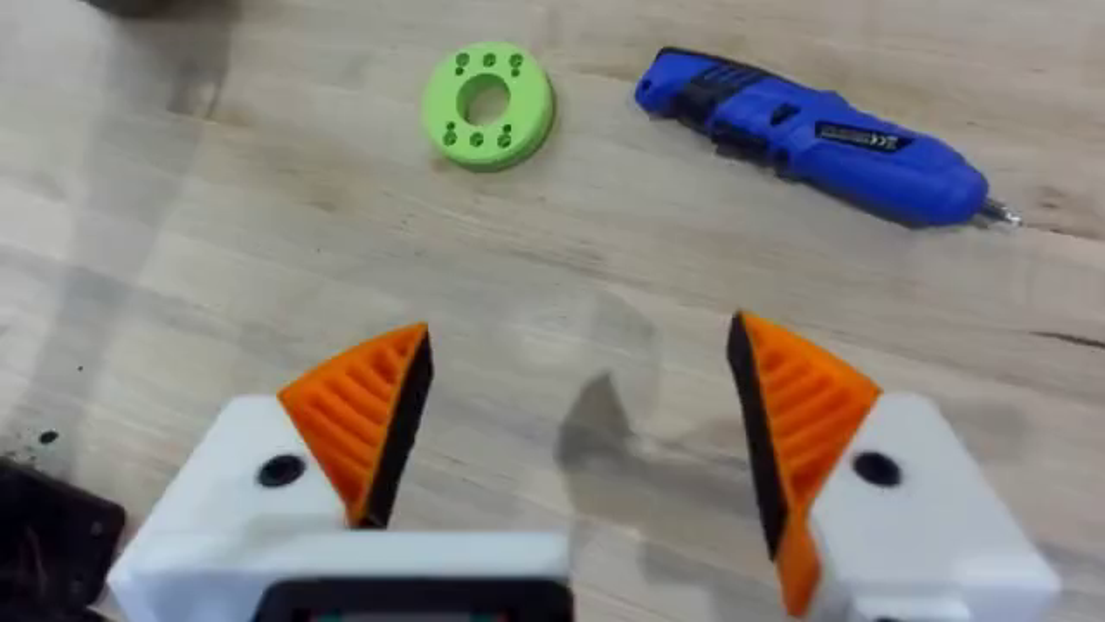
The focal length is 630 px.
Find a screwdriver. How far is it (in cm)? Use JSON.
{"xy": [812, 133], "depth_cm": 35.8}
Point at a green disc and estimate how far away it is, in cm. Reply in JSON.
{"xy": [489, 106], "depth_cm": 44.4}
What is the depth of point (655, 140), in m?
0.419
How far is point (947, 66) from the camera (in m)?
0.389
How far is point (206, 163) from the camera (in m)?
0.489
